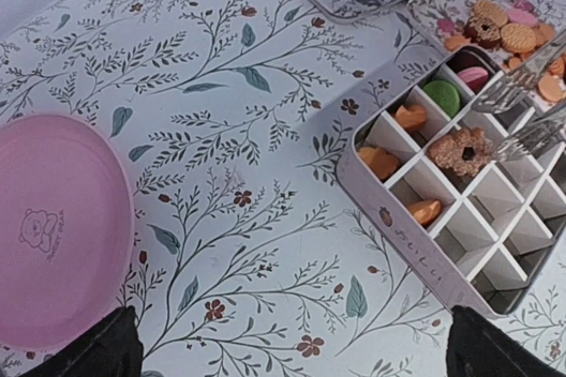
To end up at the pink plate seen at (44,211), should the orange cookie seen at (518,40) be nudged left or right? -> left
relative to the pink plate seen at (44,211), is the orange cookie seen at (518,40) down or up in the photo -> up
